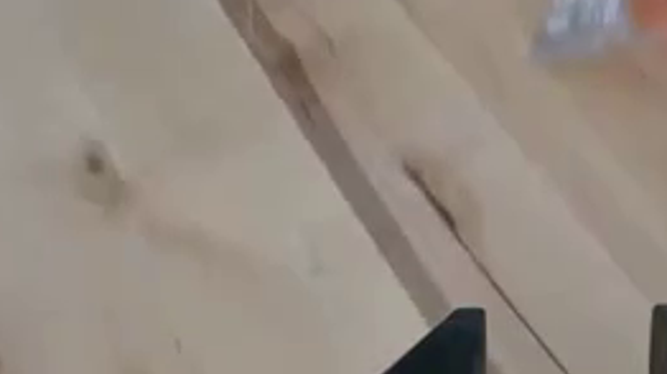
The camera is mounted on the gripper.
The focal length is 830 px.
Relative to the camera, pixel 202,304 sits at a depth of 20 cm.
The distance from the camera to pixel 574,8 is 23 cm.
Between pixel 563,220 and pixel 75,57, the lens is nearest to pixel 563,220.
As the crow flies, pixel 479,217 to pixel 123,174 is 9 cm.
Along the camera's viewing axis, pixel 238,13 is 26 cm out.
